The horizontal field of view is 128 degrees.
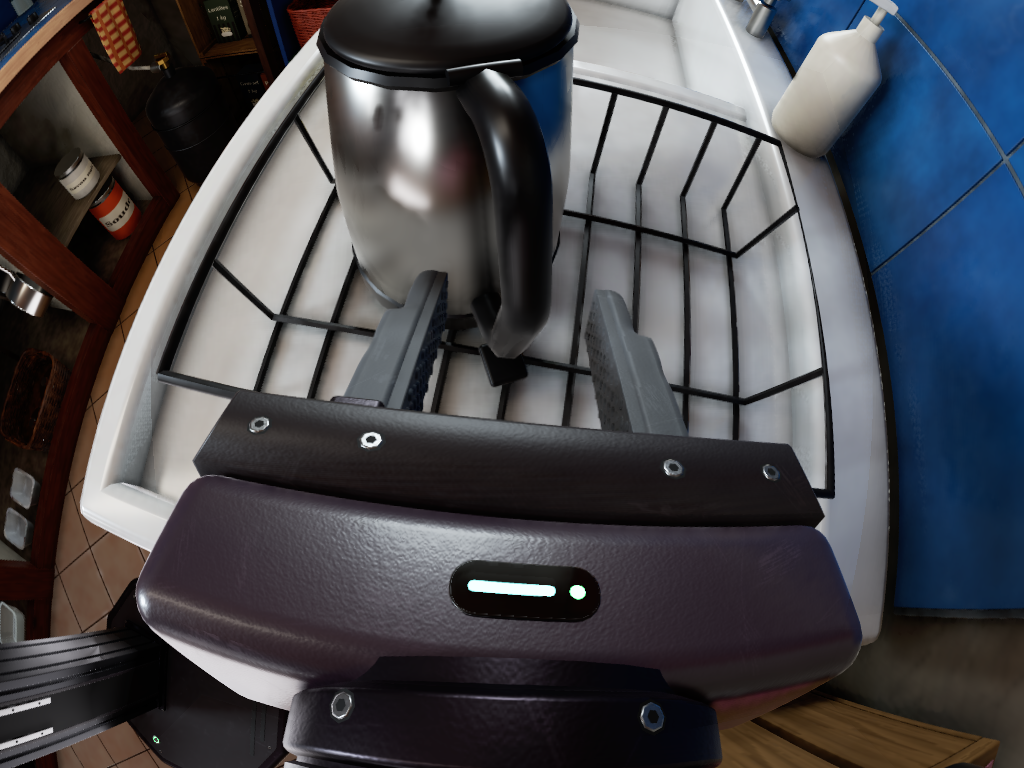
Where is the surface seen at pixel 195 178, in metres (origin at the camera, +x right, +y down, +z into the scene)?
(-1.136, -0.737, 1.262)

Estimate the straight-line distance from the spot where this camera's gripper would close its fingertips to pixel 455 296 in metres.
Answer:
0.13

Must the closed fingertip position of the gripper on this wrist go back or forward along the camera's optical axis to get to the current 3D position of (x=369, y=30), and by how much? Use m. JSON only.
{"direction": "back", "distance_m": 0.021}

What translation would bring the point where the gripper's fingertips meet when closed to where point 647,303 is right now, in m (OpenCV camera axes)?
(0.106, -0.036, 0.193)

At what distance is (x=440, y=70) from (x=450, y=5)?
0.04m

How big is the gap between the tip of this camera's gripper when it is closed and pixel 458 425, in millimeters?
92

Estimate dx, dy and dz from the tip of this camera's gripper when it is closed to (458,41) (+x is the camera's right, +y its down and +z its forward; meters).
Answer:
(-0.023, -0.101, -0.021)

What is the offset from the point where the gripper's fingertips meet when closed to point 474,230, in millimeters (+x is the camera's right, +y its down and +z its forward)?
(-22, -50, 64)

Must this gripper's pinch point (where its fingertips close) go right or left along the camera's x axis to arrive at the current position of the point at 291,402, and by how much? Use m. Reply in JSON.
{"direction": "left", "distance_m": 0.042}

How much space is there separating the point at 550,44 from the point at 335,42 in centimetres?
8.8

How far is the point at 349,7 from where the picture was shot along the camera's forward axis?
5.77 inches

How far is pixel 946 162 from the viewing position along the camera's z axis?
235mm

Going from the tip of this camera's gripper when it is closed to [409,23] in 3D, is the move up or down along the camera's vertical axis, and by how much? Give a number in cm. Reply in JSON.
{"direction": "up", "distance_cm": 11.5}

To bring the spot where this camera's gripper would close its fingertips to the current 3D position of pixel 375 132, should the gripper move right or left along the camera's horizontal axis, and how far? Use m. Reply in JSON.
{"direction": "left", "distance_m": 0.061}

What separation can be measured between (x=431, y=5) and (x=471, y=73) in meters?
0.05

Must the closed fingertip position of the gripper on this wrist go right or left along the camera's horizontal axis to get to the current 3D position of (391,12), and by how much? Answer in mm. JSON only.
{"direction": "left", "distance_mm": 52}

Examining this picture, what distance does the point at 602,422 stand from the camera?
125 millimetres

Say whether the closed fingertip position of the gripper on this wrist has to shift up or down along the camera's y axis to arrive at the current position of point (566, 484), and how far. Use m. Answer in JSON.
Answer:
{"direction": "down", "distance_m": 0.044}

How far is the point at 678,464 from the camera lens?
0.07 metres

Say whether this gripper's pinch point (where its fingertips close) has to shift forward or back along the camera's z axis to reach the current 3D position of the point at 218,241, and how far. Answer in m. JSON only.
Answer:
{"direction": "forward", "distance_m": 0.080}
